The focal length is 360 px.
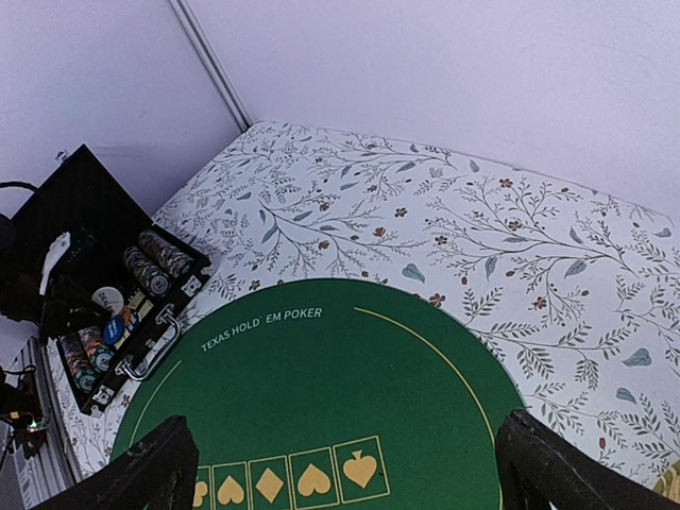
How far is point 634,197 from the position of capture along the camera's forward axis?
13.26 inches

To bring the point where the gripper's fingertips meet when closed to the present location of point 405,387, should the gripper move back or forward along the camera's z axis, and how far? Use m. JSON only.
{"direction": "forward", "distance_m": 0.221}

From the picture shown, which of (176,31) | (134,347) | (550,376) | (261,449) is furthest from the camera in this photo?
(176,31)

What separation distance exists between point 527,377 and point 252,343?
0.296m

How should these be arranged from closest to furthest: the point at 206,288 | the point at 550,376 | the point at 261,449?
the point at 550,376, the point at 261,449, the point at 206,288

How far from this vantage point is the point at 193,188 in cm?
70.4

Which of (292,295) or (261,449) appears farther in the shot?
(292,295)

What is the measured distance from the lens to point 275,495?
0.280m

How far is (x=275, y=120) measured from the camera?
2.520 ft

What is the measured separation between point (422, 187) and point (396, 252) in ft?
0.373

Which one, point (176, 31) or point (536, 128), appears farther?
point (176, 31)

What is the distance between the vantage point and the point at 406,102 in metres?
0.494

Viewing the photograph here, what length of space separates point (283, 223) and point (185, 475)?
1.497 ft

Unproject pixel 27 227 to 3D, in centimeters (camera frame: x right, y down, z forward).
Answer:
(-55.3, -4.5, 46.8)

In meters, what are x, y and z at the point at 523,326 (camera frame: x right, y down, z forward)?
(0.174, 0.070, 0.313)

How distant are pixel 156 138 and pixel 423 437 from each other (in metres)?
0.762

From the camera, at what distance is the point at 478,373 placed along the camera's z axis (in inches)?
11.75

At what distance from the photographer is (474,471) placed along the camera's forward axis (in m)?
0.245

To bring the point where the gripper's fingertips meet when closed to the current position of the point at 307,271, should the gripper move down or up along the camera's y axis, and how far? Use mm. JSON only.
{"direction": "up", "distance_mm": 30}

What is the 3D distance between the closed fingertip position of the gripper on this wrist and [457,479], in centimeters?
22.2

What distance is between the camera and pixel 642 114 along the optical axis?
266mm

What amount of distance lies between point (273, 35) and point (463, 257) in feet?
1.602

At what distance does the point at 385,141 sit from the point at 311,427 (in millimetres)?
446

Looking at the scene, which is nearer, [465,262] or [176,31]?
[465,262]

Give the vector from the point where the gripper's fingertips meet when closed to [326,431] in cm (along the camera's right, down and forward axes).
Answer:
(-1.5, 11.4, 21.6)

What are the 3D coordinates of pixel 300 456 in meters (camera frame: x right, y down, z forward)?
(-0.039, 0.189, 0.300)

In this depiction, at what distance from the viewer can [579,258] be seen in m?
0.331
